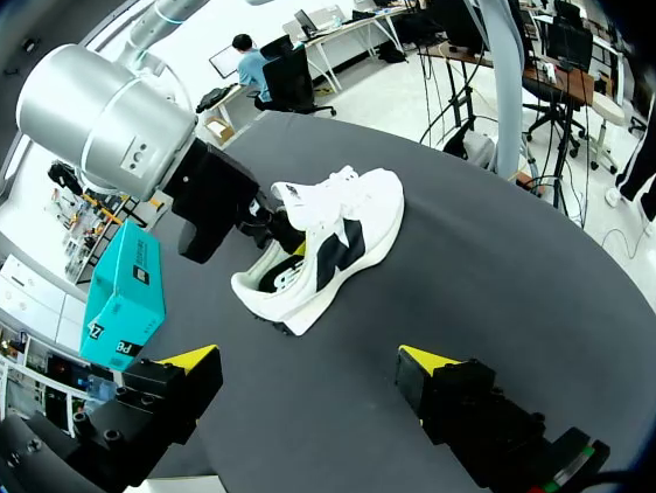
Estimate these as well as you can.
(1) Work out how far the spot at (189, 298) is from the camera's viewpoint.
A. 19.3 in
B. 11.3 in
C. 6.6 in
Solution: A
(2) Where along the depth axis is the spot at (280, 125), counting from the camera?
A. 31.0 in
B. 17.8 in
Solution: A
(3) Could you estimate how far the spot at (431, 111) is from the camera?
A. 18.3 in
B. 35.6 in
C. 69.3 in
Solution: C
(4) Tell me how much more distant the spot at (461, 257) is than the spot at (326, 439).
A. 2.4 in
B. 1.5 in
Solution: A
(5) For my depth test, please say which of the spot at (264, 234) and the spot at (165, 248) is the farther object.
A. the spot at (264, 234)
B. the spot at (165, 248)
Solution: B
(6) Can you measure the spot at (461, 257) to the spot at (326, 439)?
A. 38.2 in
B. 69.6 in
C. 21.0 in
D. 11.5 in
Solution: D
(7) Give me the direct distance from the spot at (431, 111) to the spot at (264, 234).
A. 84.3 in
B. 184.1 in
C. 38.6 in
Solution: A
